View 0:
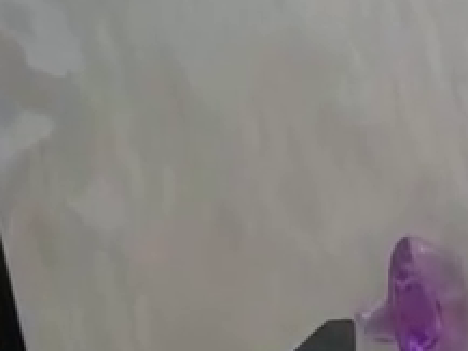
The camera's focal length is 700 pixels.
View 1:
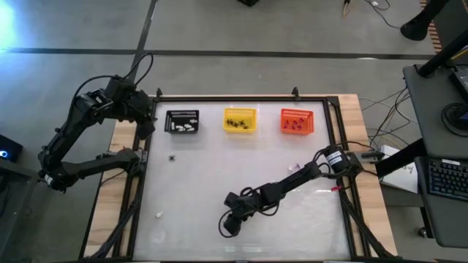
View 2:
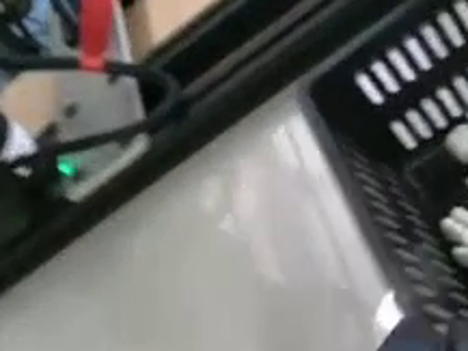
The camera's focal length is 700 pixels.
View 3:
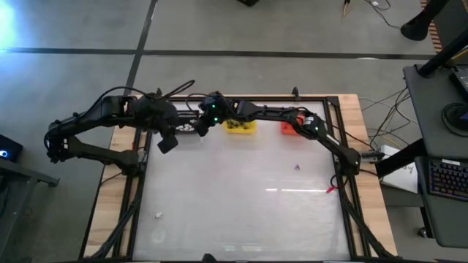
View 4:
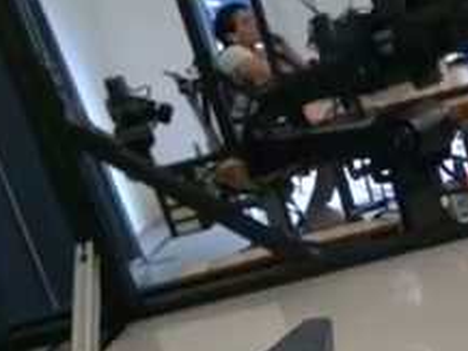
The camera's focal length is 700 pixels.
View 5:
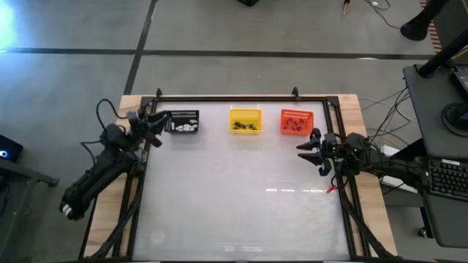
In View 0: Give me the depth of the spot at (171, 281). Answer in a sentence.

Its depth is about 15.3 centimeters.

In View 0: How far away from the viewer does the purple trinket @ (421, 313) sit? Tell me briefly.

Somewhere near 10.3 centimeters.

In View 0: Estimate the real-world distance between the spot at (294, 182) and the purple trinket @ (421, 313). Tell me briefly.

About 3.6 centimeters apart.

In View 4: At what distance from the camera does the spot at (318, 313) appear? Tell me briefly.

68.1 centimeters from the camera.

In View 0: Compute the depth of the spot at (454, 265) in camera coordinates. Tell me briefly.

About 10.0 centimeters.

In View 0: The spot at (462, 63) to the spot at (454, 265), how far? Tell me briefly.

3.0 centimeters or so.

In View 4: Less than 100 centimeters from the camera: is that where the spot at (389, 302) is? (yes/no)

yes

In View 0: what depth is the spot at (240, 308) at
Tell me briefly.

Around 13.5 centimeters.

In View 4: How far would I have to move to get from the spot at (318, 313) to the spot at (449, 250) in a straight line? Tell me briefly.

Around 16.0 centimeters.

